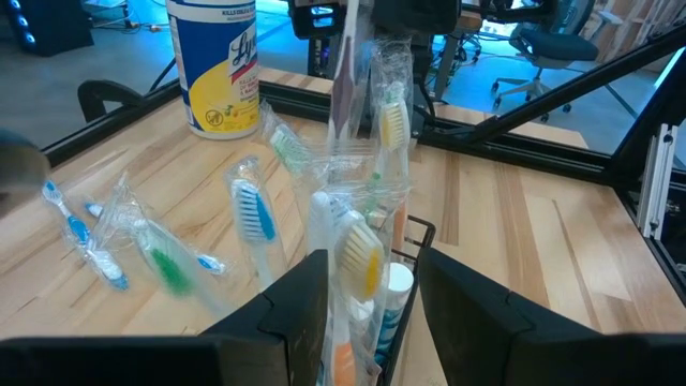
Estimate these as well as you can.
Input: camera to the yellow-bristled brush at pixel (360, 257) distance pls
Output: Approximately 4.3 inches.
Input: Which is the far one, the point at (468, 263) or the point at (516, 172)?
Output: The point at (516, 172).
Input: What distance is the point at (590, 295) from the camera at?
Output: Approximately 13.9 inches.
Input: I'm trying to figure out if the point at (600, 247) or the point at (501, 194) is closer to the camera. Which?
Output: The point at (600, 247).
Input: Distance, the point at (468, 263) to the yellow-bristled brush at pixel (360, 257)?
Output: Approximately 11.7 inches.
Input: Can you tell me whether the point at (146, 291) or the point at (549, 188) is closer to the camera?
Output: The point at (146, 291).
